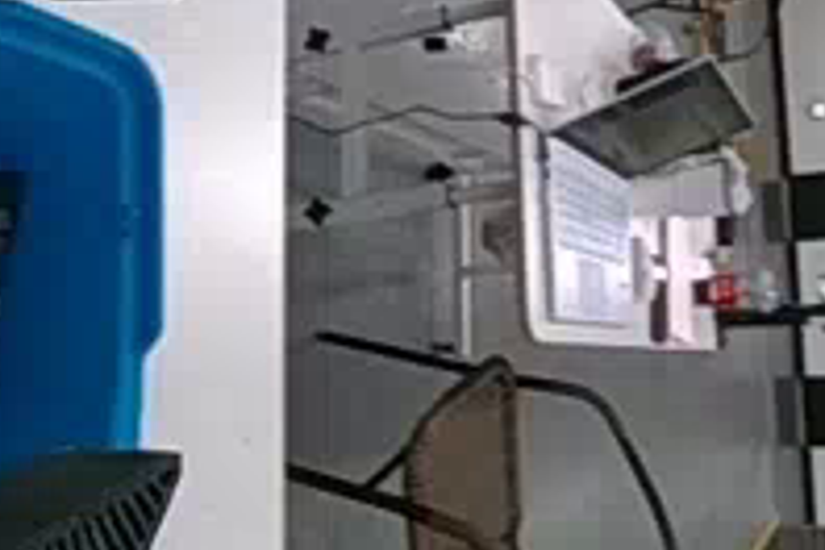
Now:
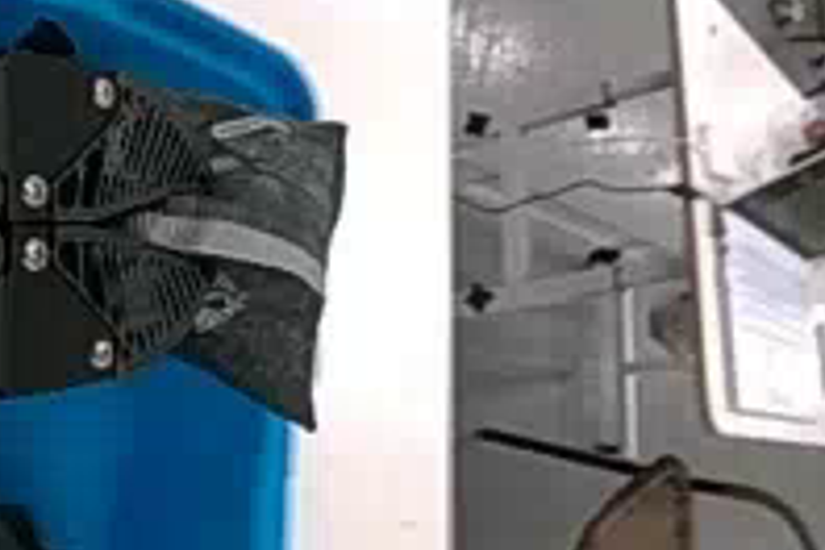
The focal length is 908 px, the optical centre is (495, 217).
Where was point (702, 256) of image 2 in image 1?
[526, 179]
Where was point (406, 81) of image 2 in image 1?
[243, 38]
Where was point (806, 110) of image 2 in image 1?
[634, 37]
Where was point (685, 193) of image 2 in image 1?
[512, 121]
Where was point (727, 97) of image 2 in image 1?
[557, 29]
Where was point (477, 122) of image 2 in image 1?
[317, 39]
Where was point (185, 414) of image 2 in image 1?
[45, 363]
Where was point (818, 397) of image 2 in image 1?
[630, 303]
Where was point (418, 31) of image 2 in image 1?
out of view
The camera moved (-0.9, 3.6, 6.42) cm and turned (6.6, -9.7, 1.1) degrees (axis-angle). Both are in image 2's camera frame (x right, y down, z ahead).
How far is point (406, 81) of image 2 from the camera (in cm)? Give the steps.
Same point in image 1: (243, 38)
Lens distortion: small
With the camera's turn undone = (243, 38) rotated by (-6.6, 9.7, -1.1) degrees = (403, 152)
Disparity in y = 152 − 81 = 71 px
Pixels from centre = 152 − 217 = -65 px
Depth = (focal length × move down − pixels from centre × move ahead) / disparity = (908 × 3.6 − (-65) × 6.42) / 71 = (3268.8 − (-417.3)) / 71 = 3686.1 / 71 = 51.9 cm
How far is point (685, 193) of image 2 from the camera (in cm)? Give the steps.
Same point in image 1: (512, 121)
Lens distortion: small
With the camera's turn undone = (512, 121) rotated by (-6.6, 9.7, -1.1) degrees = (667, 224)
Disparity in y = 224 − 193 = 31 px
Pixels from centre = 224 − 217 = 7 px
Depth = (focal length × move down − pixels from centre × move ahead) / disparity = (908 × 3.6 − 7 × 6.42) / 31 = (3268.8 − 44.94) / 31 = 3223.86 / 31 = 104.0 cm
